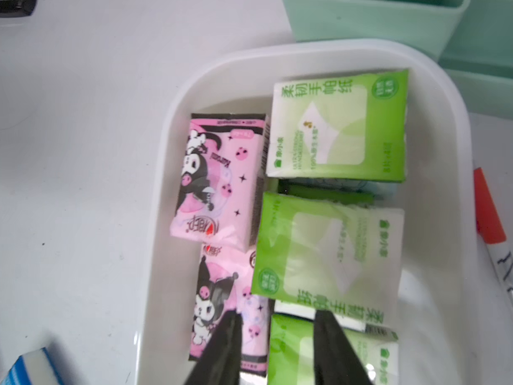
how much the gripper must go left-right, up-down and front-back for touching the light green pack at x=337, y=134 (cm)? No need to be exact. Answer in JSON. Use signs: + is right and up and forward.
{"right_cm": 3, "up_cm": 4, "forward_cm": 7}

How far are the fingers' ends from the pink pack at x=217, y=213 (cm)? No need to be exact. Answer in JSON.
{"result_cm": 7}

